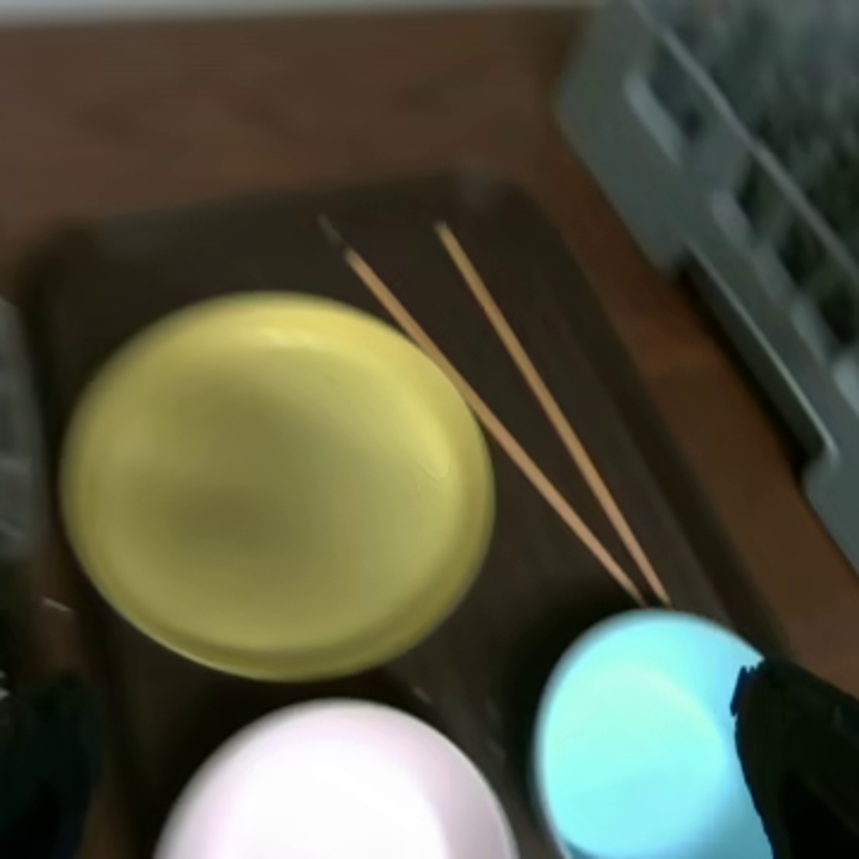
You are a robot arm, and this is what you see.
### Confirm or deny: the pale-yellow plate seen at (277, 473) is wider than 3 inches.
Yep.

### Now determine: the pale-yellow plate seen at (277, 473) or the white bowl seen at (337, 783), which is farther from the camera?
pale-yellow plate

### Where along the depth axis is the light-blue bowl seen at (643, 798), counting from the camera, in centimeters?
32

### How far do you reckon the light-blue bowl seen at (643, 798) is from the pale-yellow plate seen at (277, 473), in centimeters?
21

